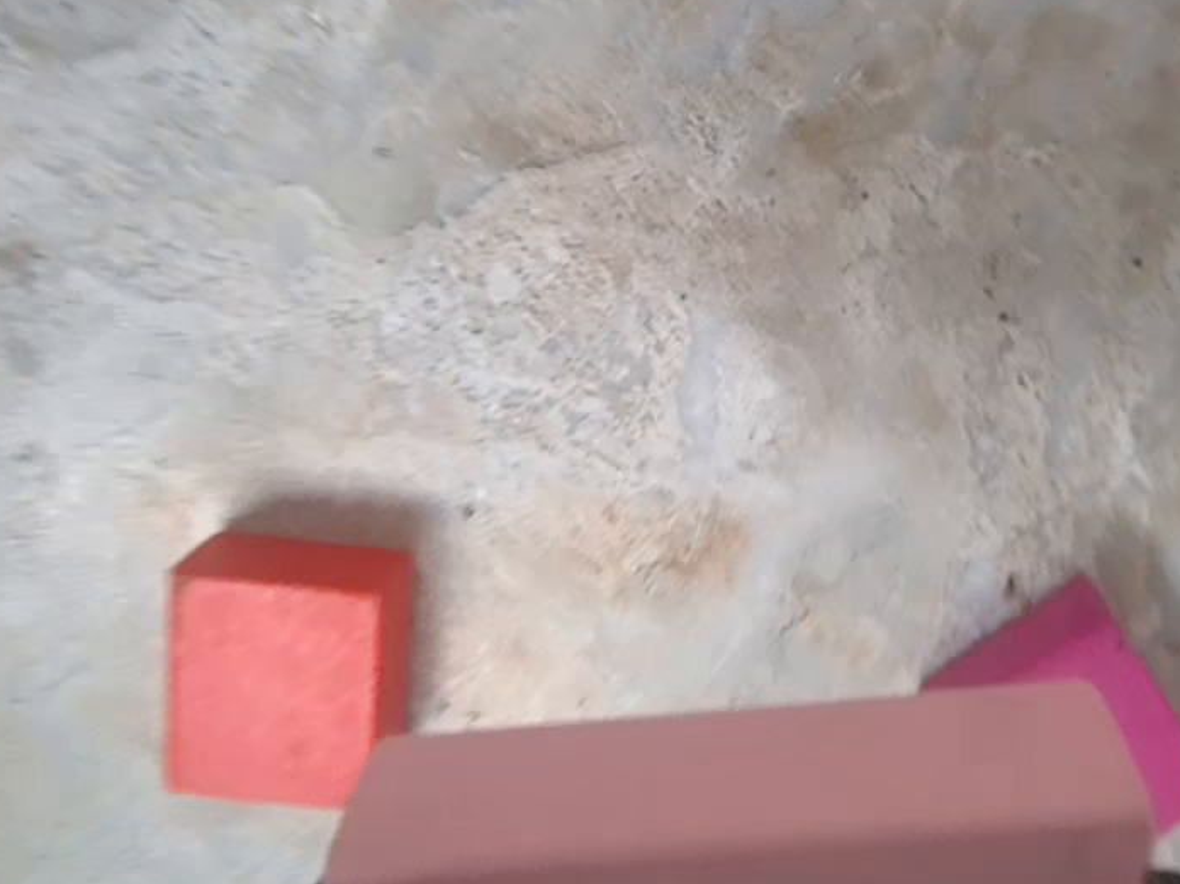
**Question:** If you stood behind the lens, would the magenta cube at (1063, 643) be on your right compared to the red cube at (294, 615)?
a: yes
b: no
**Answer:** a: yes

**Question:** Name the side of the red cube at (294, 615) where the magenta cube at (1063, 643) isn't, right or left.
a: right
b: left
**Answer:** b: left

